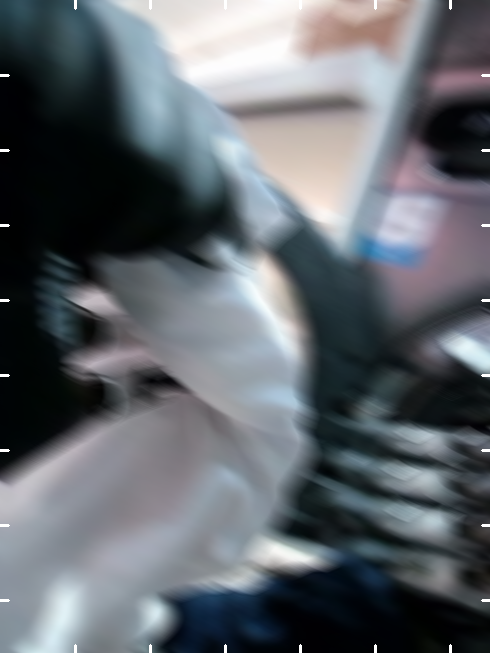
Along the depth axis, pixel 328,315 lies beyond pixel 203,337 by 7.6 inches.
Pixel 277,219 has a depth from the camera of 5.3 inches.
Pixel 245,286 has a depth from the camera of 4.0 inches.
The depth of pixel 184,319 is 3.8 inches.
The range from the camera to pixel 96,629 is 4.8 inches.
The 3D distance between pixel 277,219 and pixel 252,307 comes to 2.0 inches.
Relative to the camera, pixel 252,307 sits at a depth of 4.0 inches.
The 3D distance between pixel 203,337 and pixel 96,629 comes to 4.9 inches.
